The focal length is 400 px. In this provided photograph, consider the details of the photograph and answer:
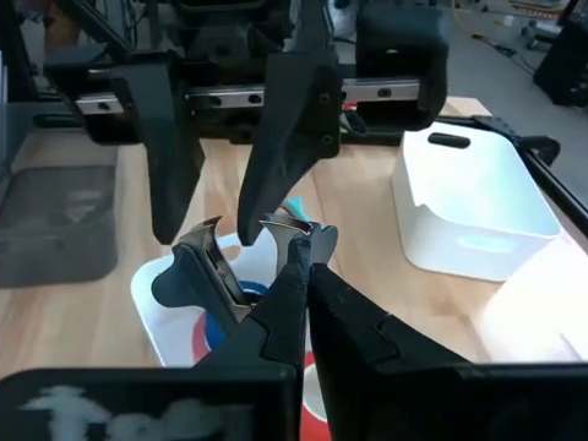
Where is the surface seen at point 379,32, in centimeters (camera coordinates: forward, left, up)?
(16.4, -3.5, 7.7)

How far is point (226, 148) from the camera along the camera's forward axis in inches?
21.56

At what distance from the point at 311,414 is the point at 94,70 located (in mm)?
235

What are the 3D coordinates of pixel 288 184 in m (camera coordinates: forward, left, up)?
(0.160, 0.002, 0.015)

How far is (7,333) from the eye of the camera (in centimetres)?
31.3

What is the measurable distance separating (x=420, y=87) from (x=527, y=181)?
352 millimetres

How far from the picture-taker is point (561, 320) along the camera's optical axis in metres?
0.425

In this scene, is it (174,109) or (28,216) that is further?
(28,216)

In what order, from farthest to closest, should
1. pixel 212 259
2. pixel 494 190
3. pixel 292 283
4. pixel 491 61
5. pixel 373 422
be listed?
pixel 491 61 > pixel 494 190 > pixel 212 259 > pixel 292 283 > pixel 373 422

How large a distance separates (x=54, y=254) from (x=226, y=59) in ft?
0.804

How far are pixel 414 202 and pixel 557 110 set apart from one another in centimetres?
326.8

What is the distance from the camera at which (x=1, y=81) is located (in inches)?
17.32

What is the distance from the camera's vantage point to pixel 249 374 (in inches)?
1.38

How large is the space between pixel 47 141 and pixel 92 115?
30.8 cm

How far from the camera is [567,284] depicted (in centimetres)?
46.5

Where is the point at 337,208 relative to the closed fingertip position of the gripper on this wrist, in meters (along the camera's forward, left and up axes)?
(0.386, -0.047, 0.033)

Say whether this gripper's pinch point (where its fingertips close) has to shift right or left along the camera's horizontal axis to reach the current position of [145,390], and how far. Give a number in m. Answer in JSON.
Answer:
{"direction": "left", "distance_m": 0.019}

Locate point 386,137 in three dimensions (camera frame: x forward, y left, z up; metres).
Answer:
(0.610, -0.139, 0.125)

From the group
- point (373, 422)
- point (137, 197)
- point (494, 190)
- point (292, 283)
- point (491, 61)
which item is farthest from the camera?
point (491, 61)

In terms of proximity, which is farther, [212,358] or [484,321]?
[484,321]

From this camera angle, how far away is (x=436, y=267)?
44.0 centimetres

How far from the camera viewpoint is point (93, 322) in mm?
334

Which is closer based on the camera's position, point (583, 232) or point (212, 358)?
point (212, 358)

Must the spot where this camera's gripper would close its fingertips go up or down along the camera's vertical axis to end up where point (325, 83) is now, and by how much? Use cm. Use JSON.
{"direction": "up", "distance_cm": 7.5}

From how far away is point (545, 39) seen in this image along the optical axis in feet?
12.882

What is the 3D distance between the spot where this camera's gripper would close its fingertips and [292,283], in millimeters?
19

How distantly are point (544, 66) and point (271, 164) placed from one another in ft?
12.883
